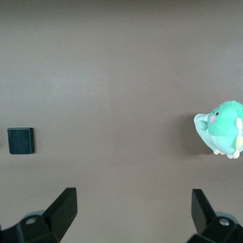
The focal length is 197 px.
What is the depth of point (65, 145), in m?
0.63
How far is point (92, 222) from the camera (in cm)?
65.1
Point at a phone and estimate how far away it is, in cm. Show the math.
Position in the image: (21, 139)
Edges: (20, 127), (20, 154)
Apparent size = 154 - 127 = 27 px
Actual size ~ 8.4 cm
Distance from the camera = focal length * actual size / apparent size = 197 * 8.4 / 27 = 61.3 cm
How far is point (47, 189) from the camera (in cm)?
64.4
